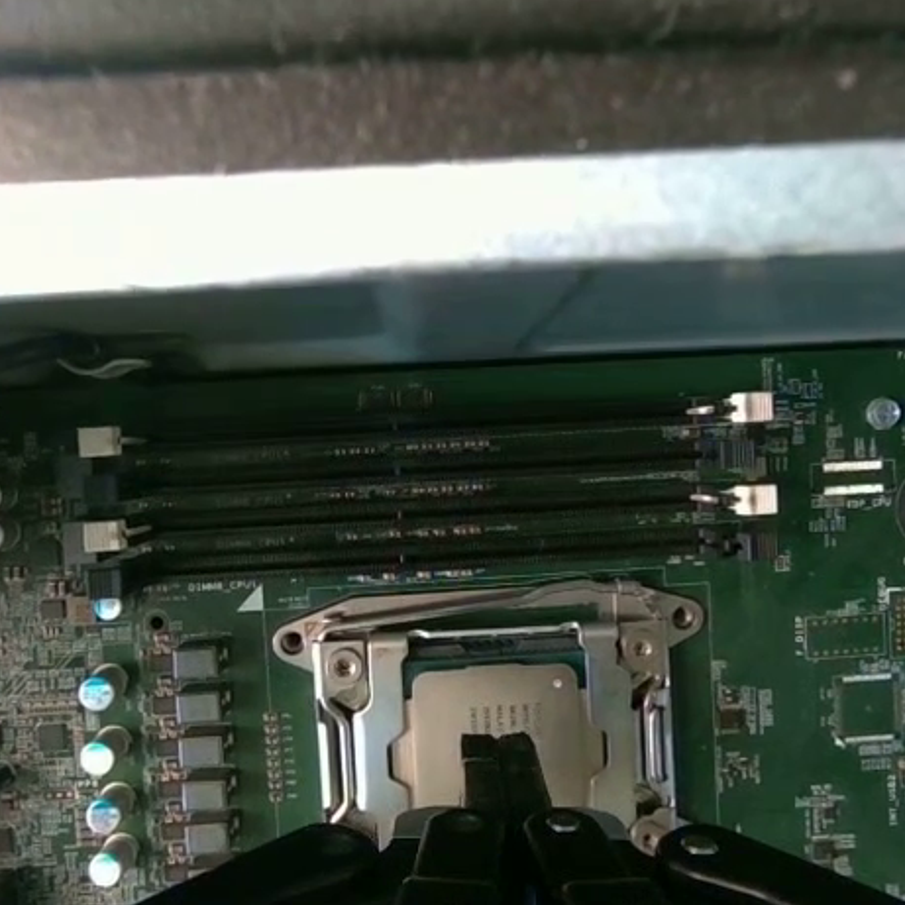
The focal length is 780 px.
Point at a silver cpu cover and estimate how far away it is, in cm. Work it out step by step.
Position in the image: (574, 672)
Endpoints: (318, 712), (667, 714)
Size in pixels = sqrt((667 - 318)^2 + (714 - 712)^2) = 349 px
Actual size ≈ 8.2 cm
Depth = focal length * actual size / size in pixels = 780 * 8.2 / 349 = 18.3 cm
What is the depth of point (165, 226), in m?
0.037
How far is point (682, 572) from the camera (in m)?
0.188
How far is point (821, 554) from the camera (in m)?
0.189
